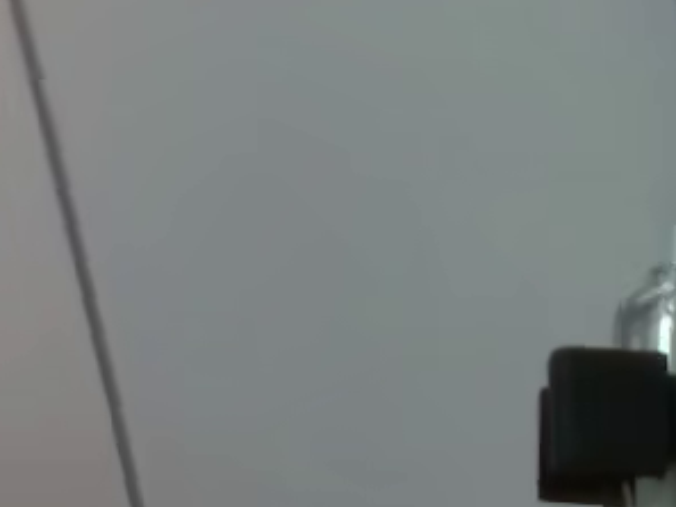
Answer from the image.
Please tell me the depth of point (219,503) as seen from the camera. (Unit: millimeters)
The camera sees point (219,503) at a depth of 452 millimeters.
Please tell me the depth of point (183,183) as seen from the camera. (Unit: millimeters)
The z-distance from the camera to point (183,183) is 474 millimeters.
Is point (73,121) more remote from the camera than point (579,17)? Answer yes or no.
no
Assess if point (167,317) is at a larger distance from the camera than point (454,467). Answer yes or no.
no
What's the camera depth reading for point (324,73)? (Unit: millimeters)
The image puts point (324,73) at a depth of 534 millimeters.
how far away is point (324,73) from point (183,183)
(Unit: millimeters)
The straight-line distance between point (183,183) and point (324,73) is 89 millimeters.
